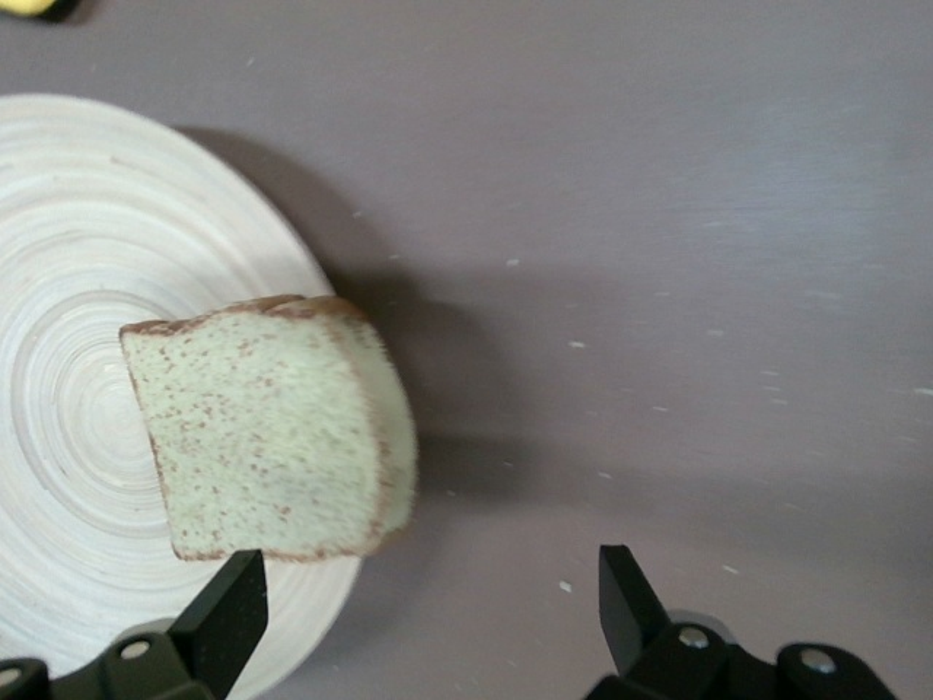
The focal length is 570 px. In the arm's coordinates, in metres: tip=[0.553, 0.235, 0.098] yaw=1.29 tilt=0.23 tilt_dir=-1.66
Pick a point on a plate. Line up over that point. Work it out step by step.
Plate: at (75, 334)
Going straight down, the gripper lands at: (492, 446)
Offset right in the picture ~ -0.218 m
Offset up in the picture ~ 0.051 m
Picture right, in the arm's axes = (cos(yaw), sin(yaw)) = (cos(1.29), sin(1.29)) = (0.277, 0.961)
Picture up, in the arm's axes = (-sin(yaw), cos(yaw)) = (-0.961, 0.277)
Move = offset right * picture right + offset up * picture up = -0.218 * (0.277, 0.961) + 0.051 * (-0.961, 0.277) = (-0.109, -0.195) m
New position = tip + move = (0.553, 0.235) + (-0.109, -0.195) = (0.444, 0.040) m
Length of the move = sqrt((-0.109)**2 + (-0.195)**2) = 0.223 m
Lined up before the move (within 0.02 m)? 0.223 >= 0.02, so no
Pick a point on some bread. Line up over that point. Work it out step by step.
Bread: at (270, 432)
Going straight down, the gripper lands at: (492, 446)
Offset right in the picture ~ -0.081 m
Offset up in the picture ~ 0.019 m
Picture right, in the arm's axes = (cos(yaw), sin(yaw)) = (cos(1.29), sin(1.29)) = (0.277, 0.961)
Picture up, in the arm's axes = (-sin(yaw), cos(yaw)) = (-0.961, 0.277)
Move = offset right * picture right + offset up * picture up = -0.081 * (0.277, 0.961) + 0.019 * (-0.961, 0.277) = (-0.041, -0.073) m
New position = tip + move = (0.553, 0.235) + (-0.041, -0.073) = (0.512, 0.162) m
Length of the move = sqrt((-0.041)**2 + (-0.073)**2) = 0.084 m
Lined up before the move (within 0.02 m)? 0.084 >= 0.02, so no
